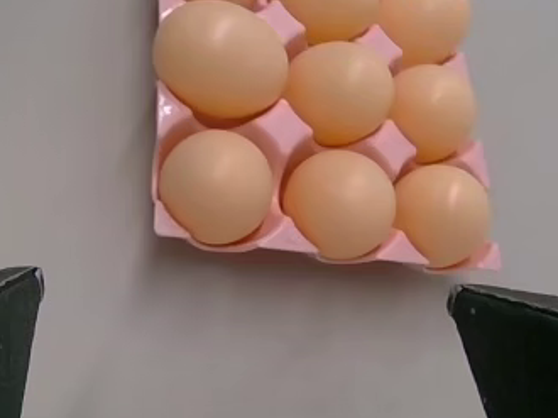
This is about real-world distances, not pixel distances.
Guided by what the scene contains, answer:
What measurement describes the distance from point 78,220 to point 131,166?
3.2cm

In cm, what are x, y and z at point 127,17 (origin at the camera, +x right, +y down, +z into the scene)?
(-6.5, -8.2, 28.5)

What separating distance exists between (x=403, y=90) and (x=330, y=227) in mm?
74

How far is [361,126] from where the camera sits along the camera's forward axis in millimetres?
254

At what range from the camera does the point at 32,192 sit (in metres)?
0.230

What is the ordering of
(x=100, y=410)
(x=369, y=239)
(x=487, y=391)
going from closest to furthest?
(x=487, y=391)
(x=100, y=410)
(x=369, y=239)

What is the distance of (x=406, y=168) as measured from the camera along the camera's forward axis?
27.2 cm

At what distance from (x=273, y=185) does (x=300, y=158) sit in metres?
0.024

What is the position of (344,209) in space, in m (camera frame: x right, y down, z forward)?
(0.022, 0.000, 0.229)

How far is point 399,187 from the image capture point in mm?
259

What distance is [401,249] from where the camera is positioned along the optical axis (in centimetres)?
24.6

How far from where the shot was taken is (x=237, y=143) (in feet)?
0.742

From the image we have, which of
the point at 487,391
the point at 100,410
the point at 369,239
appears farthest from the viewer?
the point at 369,239

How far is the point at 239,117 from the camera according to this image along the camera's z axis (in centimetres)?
24.3

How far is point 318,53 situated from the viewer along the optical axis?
10.18 inches

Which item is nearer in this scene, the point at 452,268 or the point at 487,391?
the point at 487,391

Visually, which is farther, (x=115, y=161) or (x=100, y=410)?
(x=115, y=161)

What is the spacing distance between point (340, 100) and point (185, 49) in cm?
5.9

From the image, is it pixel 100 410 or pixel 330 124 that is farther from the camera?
pixel 330 124

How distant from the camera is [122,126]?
0.847ft

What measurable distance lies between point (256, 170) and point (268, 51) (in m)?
0.044

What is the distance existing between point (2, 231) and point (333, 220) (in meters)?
0.113

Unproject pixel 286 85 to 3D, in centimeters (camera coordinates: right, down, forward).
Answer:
(0.2, -4.5, 24.9)
